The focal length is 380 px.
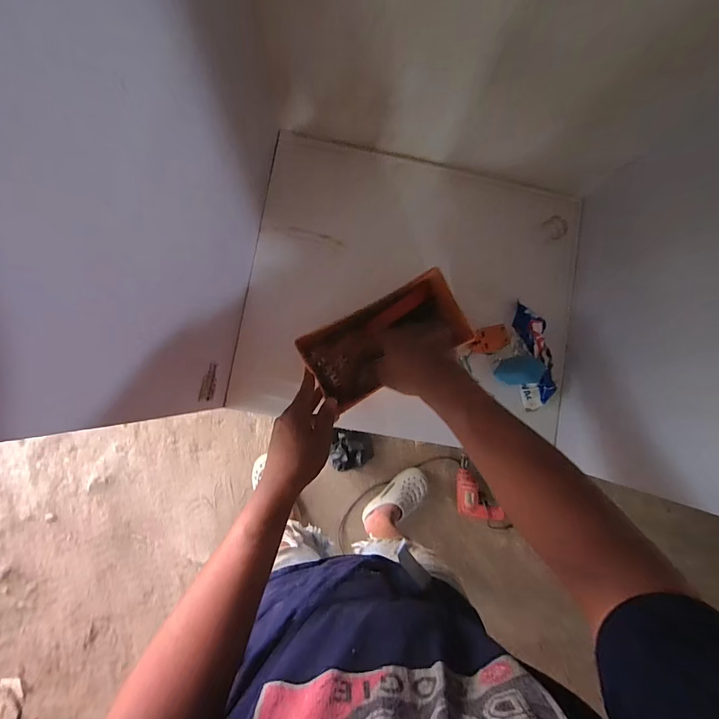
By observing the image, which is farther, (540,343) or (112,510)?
(112,510)

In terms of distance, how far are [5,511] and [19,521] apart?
2.67 inches

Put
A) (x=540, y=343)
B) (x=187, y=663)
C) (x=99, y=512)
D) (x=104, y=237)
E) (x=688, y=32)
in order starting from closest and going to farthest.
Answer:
(x=104, y=237) → (x=187, y=663) → (x=688, y=32) → (x=540, y=343) → (x=99, y=512)

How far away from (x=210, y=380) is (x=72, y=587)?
1445mm

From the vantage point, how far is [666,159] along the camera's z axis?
0.492 m

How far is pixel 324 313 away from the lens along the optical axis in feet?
2.060

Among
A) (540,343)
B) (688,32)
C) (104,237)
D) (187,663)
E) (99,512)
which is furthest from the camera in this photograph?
(99,512)

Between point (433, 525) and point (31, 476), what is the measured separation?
1475 millimetres

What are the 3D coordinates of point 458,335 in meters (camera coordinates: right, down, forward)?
(0.143, -0.035, 0.553)

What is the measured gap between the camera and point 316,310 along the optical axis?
2.057ft

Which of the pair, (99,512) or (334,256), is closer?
(334,256)

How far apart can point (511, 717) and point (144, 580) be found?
1545mm

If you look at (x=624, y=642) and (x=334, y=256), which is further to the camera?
(x=334, y=256)

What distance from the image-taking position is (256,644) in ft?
1.526

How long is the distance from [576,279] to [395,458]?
0.960 m

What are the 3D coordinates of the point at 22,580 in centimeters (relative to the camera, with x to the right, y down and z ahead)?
(-117.3, 77.0, 132.2)

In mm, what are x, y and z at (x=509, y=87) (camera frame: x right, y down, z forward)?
(192, -348, 486)

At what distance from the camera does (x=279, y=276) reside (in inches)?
24.24

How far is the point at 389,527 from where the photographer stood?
1.263 meters

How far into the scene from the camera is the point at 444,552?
1.452 metres

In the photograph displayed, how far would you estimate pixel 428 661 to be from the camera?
0.310 meters

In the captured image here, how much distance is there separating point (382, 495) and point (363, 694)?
114.5 cm

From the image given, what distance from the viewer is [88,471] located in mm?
1351
